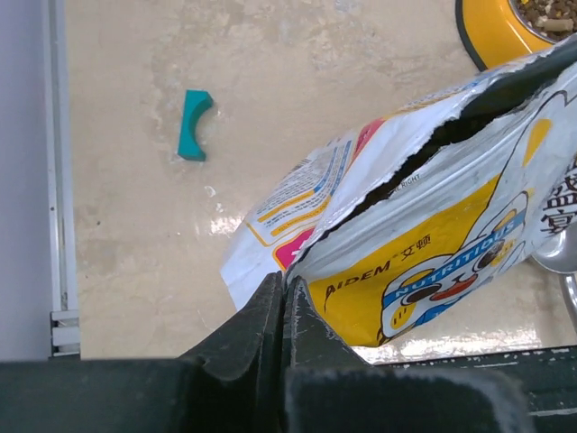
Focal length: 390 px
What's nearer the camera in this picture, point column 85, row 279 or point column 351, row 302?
Point column 351, row 302.
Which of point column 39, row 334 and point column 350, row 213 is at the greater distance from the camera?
Point column 39, row 334.
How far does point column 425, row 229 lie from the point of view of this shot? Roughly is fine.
6 in.
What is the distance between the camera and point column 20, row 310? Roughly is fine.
18 in.
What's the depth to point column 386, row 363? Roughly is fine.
16 in.
